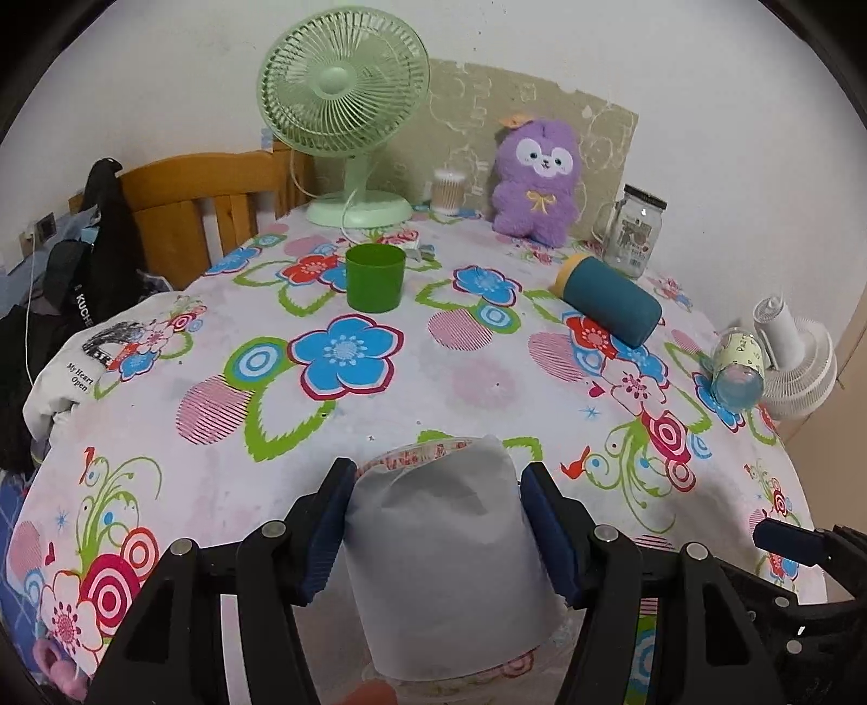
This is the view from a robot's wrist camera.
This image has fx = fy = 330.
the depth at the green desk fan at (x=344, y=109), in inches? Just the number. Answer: 11.0
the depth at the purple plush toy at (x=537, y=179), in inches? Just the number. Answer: 16.2
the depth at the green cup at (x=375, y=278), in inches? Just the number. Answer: 10.0
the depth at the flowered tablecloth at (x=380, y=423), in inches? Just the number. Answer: 7.6
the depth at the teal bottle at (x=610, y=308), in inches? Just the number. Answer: 11.2
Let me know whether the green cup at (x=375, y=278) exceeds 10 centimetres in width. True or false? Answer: false
